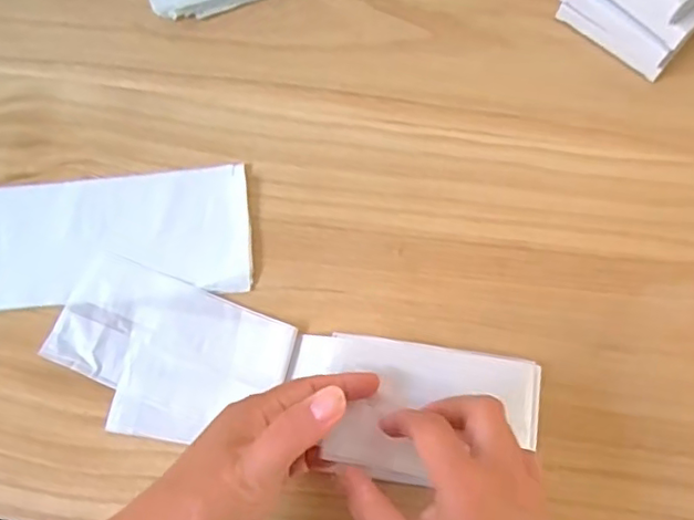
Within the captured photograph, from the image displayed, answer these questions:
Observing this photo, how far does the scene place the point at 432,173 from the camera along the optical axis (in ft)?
1.449

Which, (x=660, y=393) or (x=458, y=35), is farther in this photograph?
(x=458, y=35)

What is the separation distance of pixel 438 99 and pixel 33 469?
0.353 m

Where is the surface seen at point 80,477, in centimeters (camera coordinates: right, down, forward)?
(-15.3, 12.5, 37.7)

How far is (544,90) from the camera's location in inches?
18.15

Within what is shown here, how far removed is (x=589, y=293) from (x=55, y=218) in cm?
35.2

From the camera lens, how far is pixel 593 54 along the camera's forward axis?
0.469 meters

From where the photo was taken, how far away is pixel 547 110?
45.7 centimetres

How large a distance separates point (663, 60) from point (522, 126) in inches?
4.00

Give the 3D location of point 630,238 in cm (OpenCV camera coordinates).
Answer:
(18.7, -1.4, 42.4)

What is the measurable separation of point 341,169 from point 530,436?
0.691 feet

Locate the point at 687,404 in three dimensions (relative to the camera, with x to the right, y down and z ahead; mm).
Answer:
(209, 88, 393)

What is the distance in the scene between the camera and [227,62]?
0.475 metres

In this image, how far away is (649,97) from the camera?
1.501ft

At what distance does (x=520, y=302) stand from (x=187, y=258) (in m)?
0.216

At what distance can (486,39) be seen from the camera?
47.3 cm

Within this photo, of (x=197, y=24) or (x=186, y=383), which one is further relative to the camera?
(x=197, y=24)

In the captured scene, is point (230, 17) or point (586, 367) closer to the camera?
point (586, 367)

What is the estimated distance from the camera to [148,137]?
1.479 feet

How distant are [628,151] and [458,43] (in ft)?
0.467

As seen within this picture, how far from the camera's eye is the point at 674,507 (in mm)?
377
